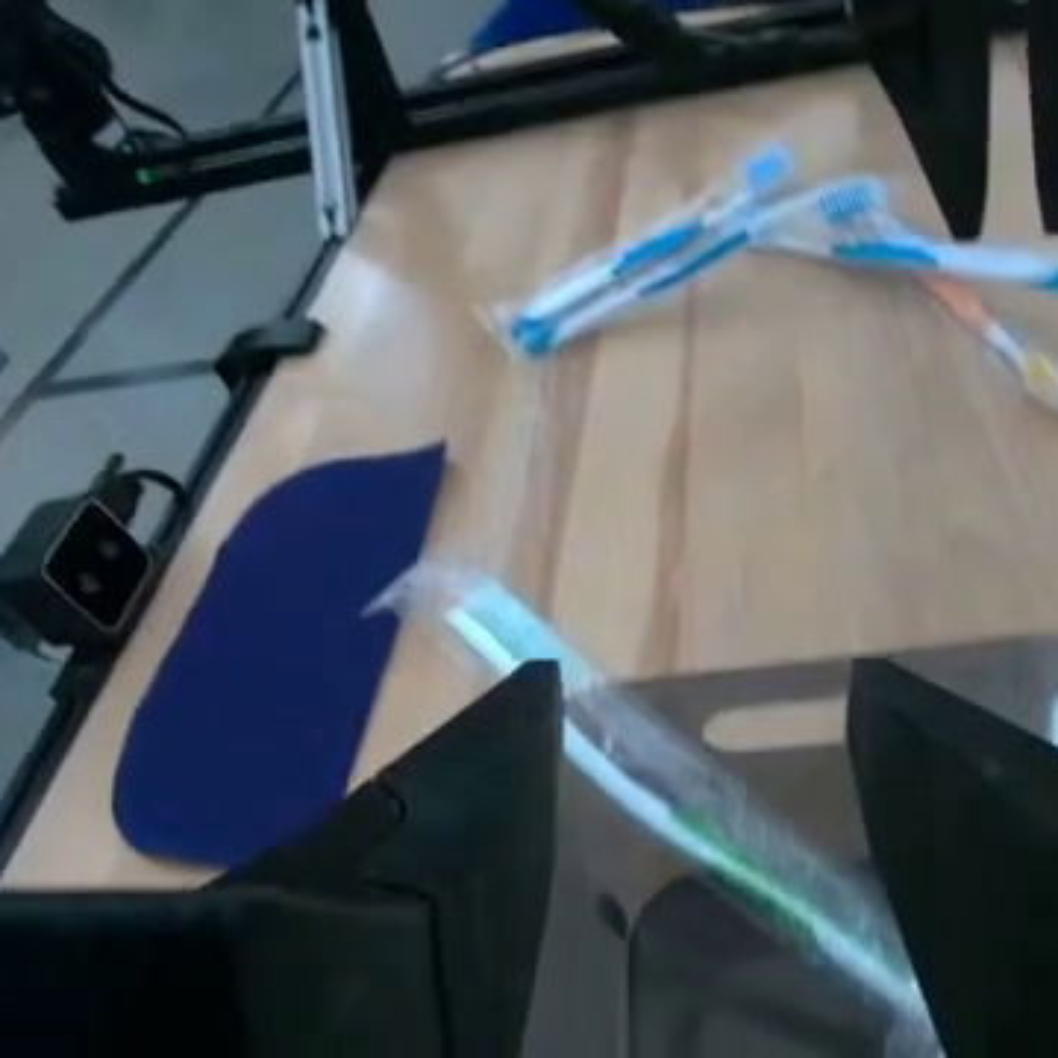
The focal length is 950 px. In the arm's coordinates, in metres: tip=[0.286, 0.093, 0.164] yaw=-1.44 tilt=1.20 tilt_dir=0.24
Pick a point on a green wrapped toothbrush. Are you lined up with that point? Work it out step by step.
Green wrapped toothbrush: pixel (653, 780)
Spot straight below the gripper: below the picture
Offset right in the picture ~ -0.024 m
Offset up in the picture ~ 0.047 m
Picture right, in the arm's axes = (cos(yaw), sin(yaw)) = (cos(-1.44), sin(-1.44)) = (0.130, -0.991)
Picture up, in the arm's axes = (-sin(yaw), cos(yaw)) = (0.991, 0.130)
Move = offset right * picture right + offset up * picture up = -0.024 * (0.130, -0.991) + 0.047 * (0.991, 0.130) = (0.043, 0.030) m
Goal = tip + move = (0.286, 0.093) + (0.043, 0.030) = (0.329, 0.123) m
Length of the move = sqrt(0.043**2 + 0.030**2) = 0.052 m
Lined up (within 0.02 m)? 0.052 >= 0.02, so no
